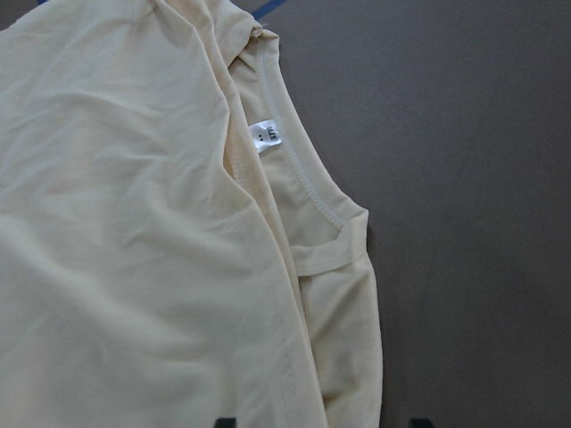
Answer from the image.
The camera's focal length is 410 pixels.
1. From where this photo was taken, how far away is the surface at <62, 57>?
Around 34.5 cm.
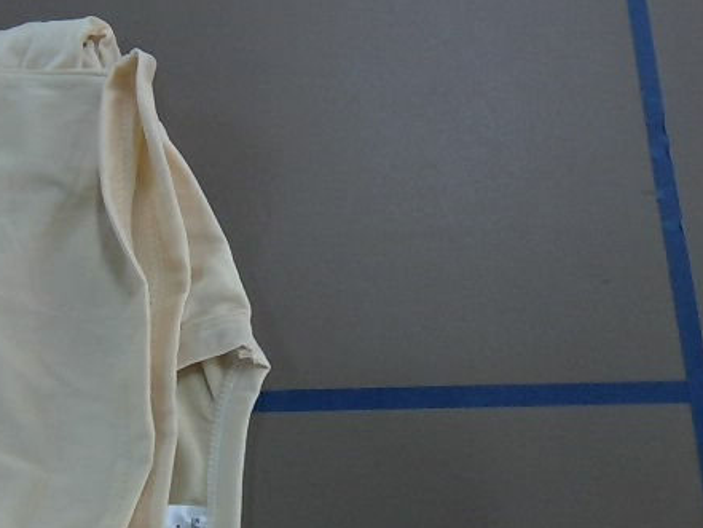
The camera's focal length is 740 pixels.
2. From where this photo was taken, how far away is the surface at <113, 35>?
Around 39.2 cm.
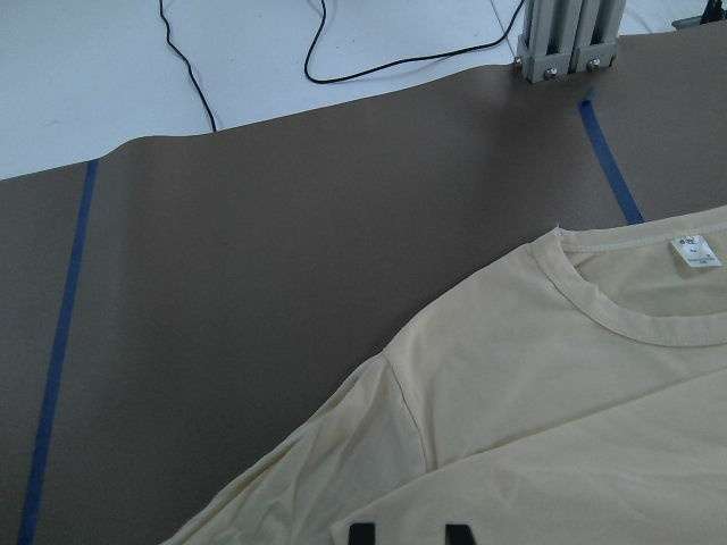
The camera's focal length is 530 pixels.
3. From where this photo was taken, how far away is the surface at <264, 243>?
Around 37.9 cm.
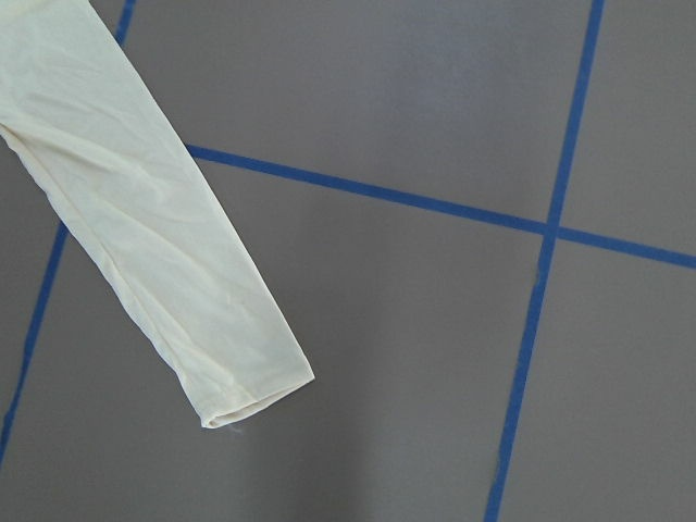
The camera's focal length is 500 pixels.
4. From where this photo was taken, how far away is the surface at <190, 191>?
Around 42.9 cm.
